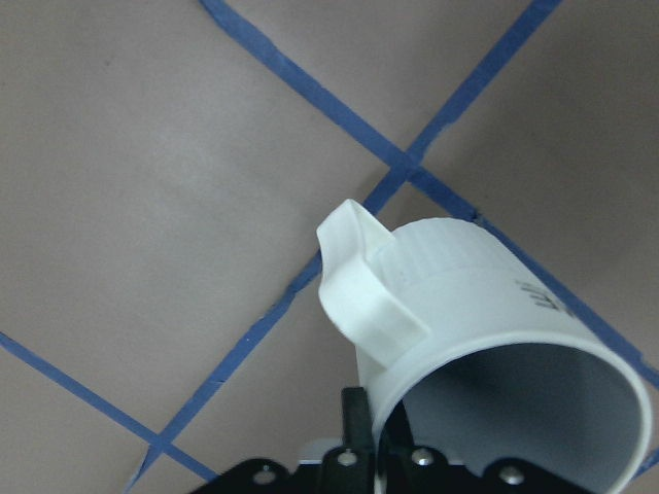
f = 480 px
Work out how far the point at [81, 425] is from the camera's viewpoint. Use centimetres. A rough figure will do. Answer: around 31 cm
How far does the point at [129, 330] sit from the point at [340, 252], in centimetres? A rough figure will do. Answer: around 18 cm
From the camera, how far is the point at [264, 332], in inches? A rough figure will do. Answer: around 11 in
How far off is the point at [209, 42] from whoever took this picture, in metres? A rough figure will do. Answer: around 0.23 m
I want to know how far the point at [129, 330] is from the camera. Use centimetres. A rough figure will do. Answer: around 29 cm
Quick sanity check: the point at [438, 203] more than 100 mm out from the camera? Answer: yes
